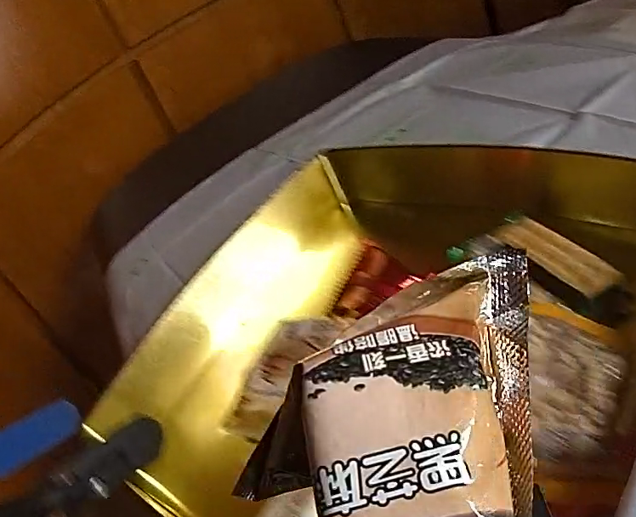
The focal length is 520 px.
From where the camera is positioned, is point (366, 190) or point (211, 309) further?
point (366, 190)

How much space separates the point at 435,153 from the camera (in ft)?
1.137

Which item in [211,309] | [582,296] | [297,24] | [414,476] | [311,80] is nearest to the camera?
[414,476]

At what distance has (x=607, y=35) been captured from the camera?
542mm

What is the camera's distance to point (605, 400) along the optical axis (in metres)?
0.163

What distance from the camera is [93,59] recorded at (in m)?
0.760

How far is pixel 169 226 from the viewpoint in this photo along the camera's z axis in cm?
55.3

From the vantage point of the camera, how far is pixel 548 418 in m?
0.168

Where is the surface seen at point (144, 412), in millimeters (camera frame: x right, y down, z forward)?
(-113, 91, 309)

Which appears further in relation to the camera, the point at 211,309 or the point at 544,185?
the point at 211,309

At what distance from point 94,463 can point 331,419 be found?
10.4 centimetres

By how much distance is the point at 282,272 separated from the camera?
388mm

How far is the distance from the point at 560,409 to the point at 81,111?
2.752 feet

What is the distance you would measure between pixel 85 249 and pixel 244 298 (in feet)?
1.995

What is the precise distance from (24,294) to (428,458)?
0.903 metres

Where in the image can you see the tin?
(200, 351)

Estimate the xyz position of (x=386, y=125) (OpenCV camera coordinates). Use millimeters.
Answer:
(65, -137, 521)

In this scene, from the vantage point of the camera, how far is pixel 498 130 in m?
0.429
